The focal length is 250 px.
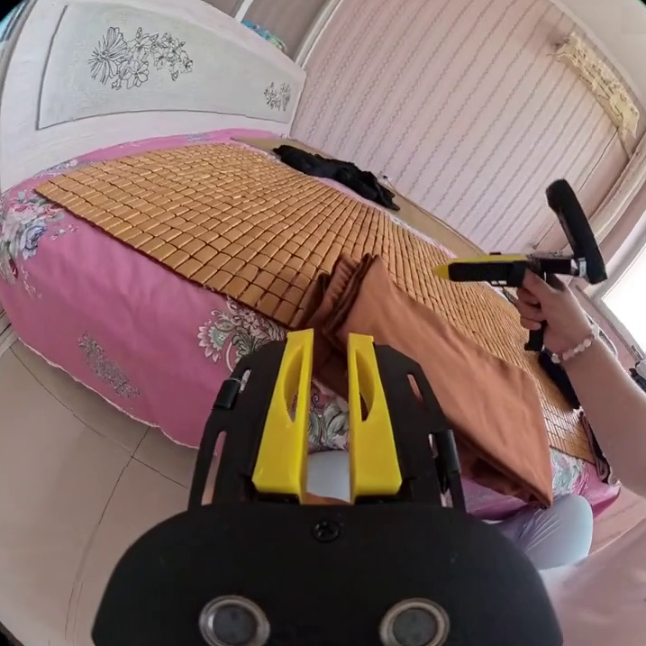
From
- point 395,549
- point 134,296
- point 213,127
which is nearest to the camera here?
point 395,549

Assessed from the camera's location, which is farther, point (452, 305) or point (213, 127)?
point (213, 127)

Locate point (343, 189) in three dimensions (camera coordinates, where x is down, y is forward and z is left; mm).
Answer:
(-615, 1082, -90)

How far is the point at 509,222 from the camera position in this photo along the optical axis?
1826 millimetres

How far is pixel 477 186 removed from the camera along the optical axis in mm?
1735

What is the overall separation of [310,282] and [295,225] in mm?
217

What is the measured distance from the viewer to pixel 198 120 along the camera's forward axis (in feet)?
2.655

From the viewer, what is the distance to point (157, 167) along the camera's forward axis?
49.6 cm

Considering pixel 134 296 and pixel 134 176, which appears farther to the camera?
pixel 134 176

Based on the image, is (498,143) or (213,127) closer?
(213,127)

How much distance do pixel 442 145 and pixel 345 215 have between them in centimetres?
160.4

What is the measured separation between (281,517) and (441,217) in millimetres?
2411

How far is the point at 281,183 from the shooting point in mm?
777

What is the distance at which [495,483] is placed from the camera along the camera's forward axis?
271 millimetres

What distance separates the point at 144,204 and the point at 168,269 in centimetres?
19.8

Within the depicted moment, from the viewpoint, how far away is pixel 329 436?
0.273 metres

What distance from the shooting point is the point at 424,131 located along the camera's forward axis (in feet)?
5.167

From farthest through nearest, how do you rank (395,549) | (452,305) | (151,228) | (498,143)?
1. (498,143)
2. (452,305)
3. (151,228)
4. (395,549)

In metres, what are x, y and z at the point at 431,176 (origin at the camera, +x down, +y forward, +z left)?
(-1.228, 1.796, -0.882)

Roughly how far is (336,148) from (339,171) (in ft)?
3.169

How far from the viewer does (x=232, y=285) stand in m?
0.331

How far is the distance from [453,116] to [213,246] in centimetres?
217.6

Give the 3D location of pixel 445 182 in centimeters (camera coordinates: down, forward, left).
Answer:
(-118.7, 179.5, -101.0)
